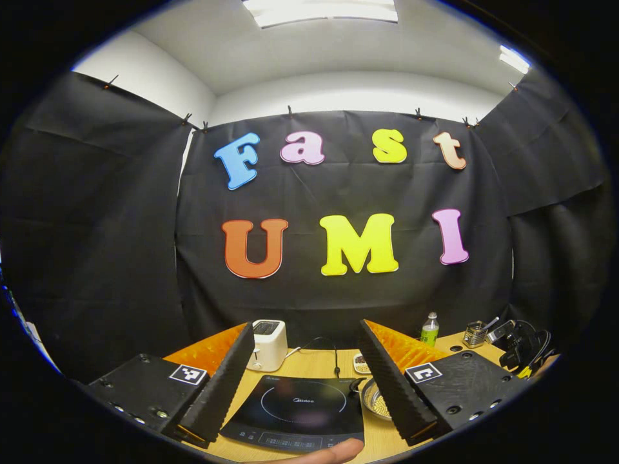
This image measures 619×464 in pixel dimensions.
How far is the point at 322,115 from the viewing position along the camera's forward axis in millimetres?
1033

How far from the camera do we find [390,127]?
97.7cm

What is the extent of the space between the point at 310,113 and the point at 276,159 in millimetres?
425

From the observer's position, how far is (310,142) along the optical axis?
38.76 inches

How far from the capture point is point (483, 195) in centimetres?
80.5

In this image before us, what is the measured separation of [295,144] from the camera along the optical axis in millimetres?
988

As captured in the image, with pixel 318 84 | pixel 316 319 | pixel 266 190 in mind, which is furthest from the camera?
pixel 318 84

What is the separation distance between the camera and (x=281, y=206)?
0.930 metres

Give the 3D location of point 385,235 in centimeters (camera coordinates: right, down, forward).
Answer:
(34.1, 1.7, 87.6)

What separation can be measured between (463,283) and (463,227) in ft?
1.021

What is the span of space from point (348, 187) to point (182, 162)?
957mm

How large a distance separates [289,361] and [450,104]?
8.513ft

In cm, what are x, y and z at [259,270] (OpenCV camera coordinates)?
(-22.0, 19.1, 87.3)

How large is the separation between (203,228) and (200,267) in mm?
213

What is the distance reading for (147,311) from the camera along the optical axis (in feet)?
2.024

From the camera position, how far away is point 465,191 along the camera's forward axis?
836 mm

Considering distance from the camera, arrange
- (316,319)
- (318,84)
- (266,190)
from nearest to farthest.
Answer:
(316,319) < (266,190) < (318,84)

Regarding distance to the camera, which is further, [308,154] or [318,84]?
[318,84]

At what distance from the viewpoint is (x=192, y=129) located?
3.458ft

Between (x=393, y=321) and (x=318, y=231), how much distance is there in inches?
22.49

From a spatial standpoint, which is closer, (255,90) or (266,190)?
(266,190)

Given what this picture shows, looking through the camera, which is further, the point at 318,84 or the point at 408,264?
the point at 318,84

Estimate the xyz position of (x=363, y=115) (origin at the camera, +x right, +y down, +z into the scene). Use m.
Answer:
(0.320, -0.785, 1.002)
